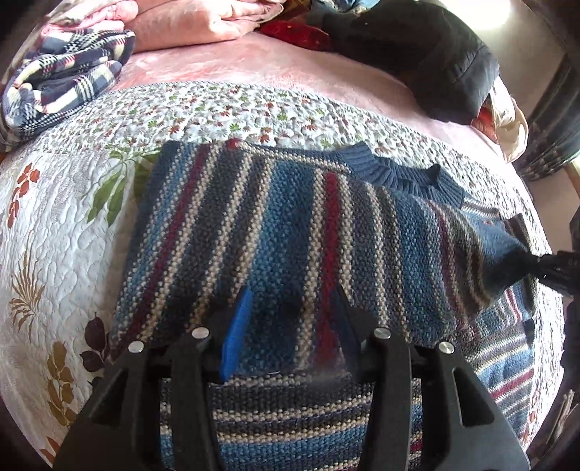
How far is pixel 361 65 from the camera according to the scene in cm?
44.6

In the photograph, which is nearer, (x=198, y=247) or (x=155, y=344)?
(x=155, y=344)

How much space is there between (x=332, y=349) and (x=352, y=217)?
0.303 ft

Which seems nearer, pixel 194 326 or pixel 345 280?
pixel 194 326

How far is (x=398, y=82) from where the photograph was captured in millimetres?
434

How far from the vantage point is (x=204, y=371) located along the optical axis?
0.202 ft

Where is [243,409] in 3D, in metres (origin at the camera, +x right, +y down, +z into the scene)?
(-0.028, 0.101, 0.100)

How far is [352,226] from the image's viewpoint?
156 mm

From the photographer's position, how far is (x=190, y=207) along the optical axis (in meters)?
0.142

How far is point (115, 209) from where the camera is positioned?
149 millimetres

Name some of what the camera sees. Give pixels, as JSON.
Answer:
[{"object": "floral quilted bedspread", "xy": [58, 232]}]

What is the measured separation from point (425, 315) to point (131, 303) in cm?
19.9

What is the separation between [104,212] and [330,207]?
0.194 m

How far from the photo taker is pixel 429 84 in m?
0.294

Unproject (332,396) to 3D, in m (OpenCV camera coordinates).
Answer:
(0.026, 0.100, 0.113)

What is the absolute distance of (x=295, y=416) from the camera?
0.339 ft

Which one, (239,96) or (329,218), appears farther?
(239,96)

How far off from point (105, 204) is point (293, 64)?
0.419 metres
